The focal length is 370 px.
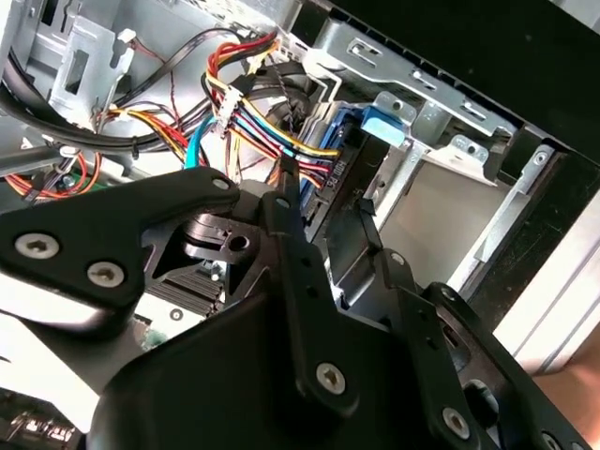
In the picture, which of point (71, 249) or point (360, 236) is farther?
point (360, 236)

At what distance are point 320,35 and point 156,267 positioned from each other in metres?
0.095

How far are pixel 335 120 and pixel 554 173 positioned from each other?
0.089 meters

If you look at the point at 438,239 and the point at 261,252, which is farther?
the point at 438,239

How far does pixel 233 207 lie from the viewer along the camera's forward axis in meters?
0.107

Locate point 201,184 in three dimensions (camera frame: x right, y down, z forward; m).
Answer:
(-0.027, -0.011, 0.102)

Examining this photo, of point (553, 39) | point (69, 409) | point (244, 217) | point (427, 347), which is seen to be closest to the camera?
point (69, 409)

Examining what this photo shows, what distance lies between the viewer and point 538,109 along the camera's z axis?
133mm

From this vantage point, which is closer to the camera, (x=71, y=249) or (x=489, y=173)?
(x=71, y=249)

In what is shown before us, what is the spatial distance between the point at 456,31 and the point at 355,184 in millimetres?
66

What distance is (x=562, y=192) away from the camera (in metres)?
0.144

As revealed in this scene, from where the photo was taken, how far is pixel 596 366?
14.94 inches

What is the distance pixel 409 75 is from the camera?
0.134 metres

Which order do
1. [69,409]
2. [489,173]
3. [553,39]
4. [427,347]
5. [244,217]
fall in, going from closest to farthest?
[69,409] → [427,347] → [244,217] → [553,39] → [489,173]

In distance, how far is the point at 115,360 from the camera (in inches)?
2.51

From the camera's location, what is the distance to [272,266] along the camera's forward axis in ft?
0.296

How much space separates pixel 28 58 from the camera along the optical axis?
268 millimetres

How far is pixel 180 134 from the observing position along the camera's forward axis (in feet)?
0.751

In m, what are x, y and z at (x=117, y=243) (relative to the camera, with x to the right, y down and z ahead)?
(-0.035, 0.004, 0.072)

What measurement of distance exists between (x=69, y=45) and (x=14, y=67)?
73 millimetres

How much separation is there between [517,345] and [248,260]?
0.376 meters

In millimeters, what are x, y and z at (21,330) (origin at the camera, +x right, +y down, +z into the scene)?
(-46, 18, 61)

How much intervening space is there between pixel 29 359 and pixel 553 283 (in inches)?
16.50
